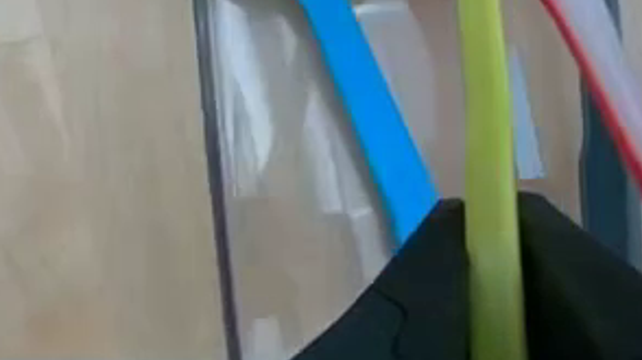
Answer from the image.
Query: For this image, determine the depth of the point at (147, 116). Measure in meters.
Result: It's 0.209 meters away.
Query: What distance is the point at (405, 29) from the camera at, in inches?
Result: Depth: 8.9 inches.
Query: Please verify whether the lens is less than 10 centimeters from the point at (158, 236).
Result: No.
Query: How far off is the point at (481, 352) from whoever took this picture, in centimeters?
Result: Around 7.9 centimeters.
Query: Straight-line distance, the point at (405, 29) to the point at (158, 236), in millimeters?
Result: Close to 99 millimeters.
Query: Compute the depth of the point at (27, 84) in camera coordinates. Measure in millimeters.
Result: About 203 millimeters from the camera.
